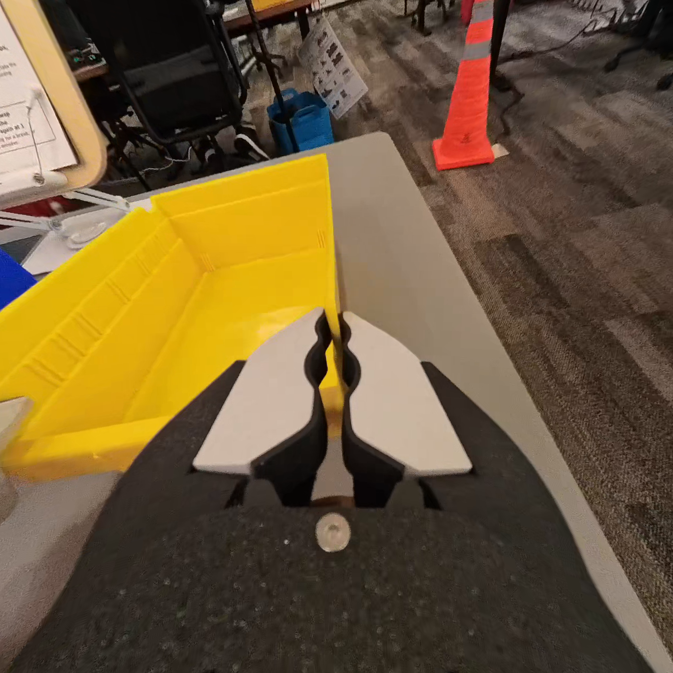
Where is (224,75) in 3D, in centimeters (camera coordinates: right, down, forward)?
(-51.0, -119.0, 129.0)

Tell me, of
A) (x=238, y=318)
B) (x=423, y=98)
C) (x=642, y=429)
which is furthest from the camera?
(x=423, y=98)

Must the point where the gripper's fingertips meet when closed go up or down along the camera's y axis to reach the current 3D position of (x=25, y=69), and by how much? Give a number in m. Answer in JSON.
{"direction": "up", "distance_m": 0.278}

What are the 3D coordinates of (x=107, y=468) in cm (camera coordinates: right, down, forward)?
(-12.8, 7.4, 15.9)

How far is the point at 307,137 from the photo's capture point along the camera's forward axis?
1.759 meters

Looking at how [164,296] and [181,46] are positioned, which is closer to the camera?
[164,296]

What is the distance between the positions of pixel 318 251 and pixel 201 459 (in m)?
0.332

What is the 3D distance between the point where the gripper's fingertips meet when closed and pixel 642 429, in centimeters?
105.0

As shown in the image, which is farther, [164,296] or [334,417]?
[164,296]

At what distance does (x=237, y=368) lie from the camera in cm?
9.0

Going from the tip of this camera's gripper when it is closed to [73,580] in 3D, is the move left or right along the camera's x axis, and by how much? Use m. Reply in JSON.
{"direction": "left", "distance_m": 0.043}

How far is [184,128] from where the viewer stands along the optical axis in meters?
1.477

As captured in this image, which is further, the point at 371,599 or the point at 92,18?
the point at 92,18

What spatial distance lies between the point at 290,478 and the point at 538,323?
3.769 feet

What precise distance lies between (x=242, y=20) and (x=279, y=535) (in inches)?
88.59

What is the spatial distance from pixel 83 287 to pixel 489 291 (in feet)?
3.845

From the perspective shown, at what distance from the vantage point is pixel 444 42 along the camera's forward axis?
8.993 ft

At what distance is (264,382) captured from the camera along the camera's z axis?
8.5 centimetres

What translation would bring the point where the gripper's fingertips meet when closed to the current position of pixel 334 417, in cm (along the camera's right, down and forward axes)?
(0.0, 5.2, 0.0)

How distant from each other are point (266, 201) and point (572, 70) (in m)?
2.856

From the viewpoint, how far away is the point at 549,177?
1378mm

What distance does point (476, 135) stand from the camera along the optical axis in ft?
4.856

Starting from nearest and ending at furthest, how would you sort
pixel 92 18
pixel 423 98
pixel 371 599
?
pixel 371 599, pixel 92 18, pixel 423 98

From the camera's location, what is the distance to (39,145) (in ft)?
1.086

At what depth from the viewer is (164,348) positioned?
28.7cm

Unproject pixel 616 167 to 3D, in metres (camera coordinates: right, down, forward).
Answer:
(1.314, -0.792, 1.325)

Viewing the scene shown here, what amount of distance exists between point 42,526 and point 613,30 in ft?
12.920
